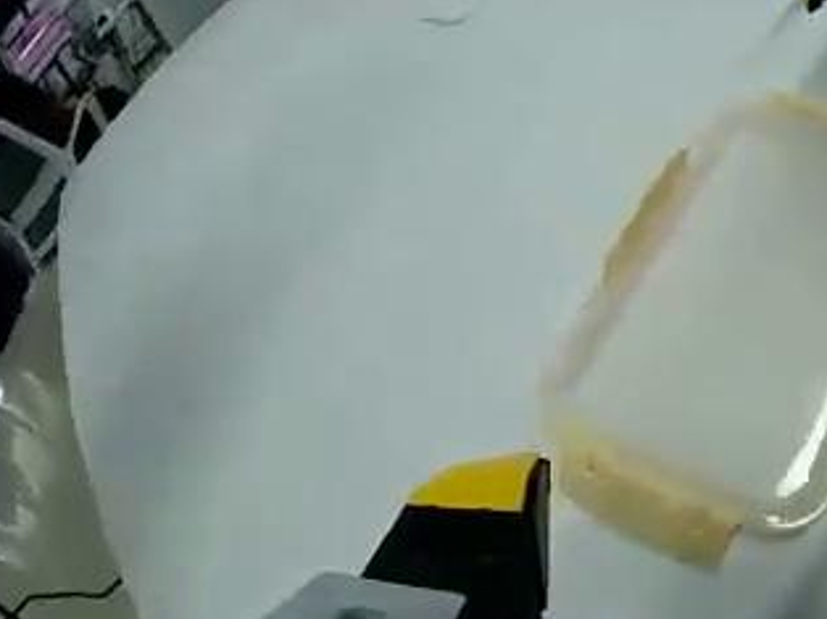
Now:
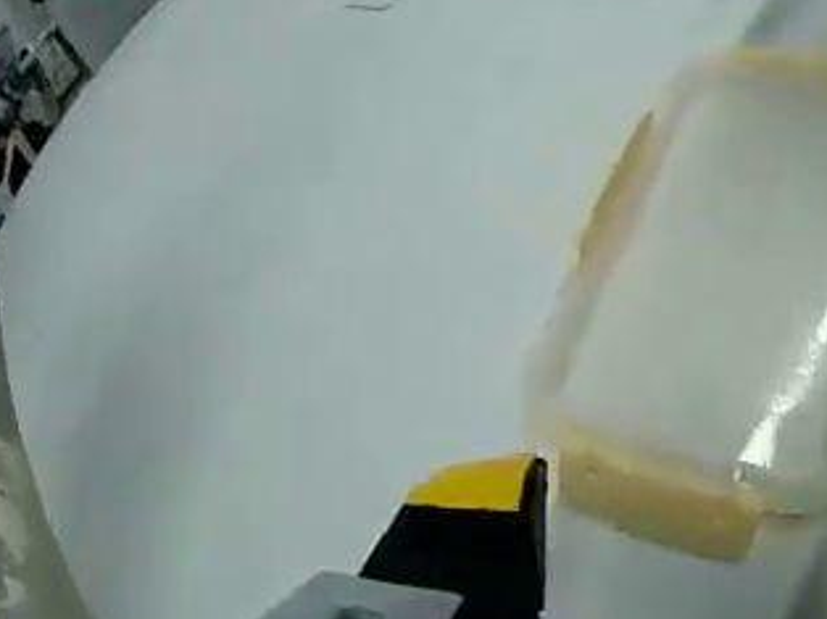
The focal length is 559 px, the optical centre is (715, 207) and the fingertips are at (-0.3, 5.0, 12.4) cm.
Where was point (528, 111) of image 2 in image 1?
[577, 136]
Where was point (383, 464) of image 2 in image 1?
[405, 450]
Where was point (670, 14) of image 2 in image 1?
[722, 46]
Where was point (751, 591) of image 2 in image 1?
[745, 595]
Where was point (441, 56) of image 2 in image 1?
[504, 75]
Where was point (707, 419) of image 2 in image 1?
[707, 433]
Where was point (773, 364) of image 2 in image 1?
[776, 387]
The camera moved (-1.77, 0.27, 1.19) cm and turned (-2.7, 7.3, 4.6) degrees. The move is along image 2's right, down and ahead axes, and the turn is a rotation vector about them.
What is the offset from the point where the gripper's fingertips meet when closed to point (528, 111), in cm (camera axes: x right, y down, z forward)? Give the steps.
Match in image 1: (577, 136)
Lens distortion: too large to triangulate
Estimated depth: about 24.7 cm
Right of the camera: about -8.7 cm
Down from the camera: about -4.4 cm
From the fingertips = (right, down, depth) - fingertips = (-8.7, -4.4, 24.7) - (-0.3, 5.0, 12.4) = (-8.4, -9.4, 12.3) cm
Would closing now pinch that exact spot? no
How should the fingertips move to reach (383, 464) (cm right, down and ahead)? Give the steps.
Match in image 1: (405, 450)
Lens distortion: too large to triangulate
Estimated depth: about 15.8 cm
Right of the camera: about -11.9 cm
Down from the camera: about 9.2 cm
From the fingertips = (right, down, depth) - fingertips = (-11.9, 9.2, 15.8) - (-0.3, 5.0, 12.4) = (-11.6, 4.2, 3.4) cm
Would closing now pinch that exact spot? no
